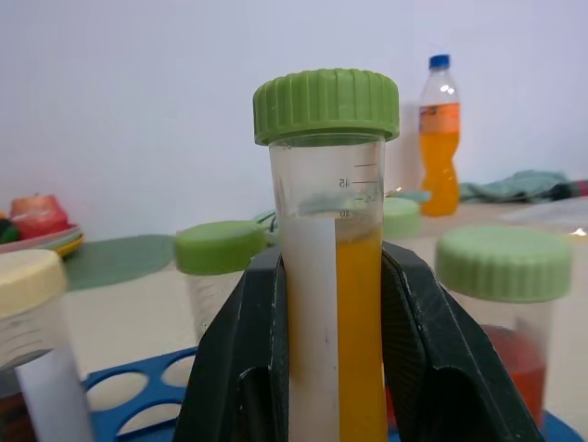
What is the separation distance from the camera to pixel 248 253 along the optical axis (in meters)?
0.133

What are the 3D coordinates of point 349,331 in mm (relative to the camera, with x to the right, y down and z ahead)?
(12, 24, 80)

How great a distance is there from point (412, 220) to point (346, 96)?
86 mm

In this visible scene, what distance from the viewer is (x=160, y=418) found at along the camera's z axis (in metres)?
0.149

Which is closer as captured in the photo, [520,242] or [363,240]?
[363,240]

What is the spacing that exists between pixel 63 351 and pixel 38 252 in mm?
37

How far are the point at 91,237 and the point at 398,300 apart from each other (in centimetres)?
61.6

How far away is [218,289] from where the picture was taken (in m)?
0.130

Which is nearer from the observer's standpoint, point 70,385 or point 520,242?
point 520,242

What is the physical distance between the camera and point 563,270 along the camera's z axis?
0.093 meters

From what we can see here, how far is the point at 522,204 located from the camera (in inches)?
23.37

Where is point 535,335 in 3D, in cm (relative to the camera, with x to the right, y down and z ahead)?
(6.5, 3.1, 9.7)

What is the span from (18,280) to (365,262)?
0.350 ft

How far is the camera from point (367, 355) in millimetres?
82

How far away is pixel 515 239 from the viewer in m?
0.105

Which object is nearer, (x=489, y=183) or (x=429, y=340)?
(x=429, y=340)

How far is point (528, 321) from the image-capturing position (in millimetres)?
93

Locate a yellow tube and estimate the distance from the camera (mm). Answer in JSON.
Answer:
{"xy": [334, 268], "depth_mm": 78}
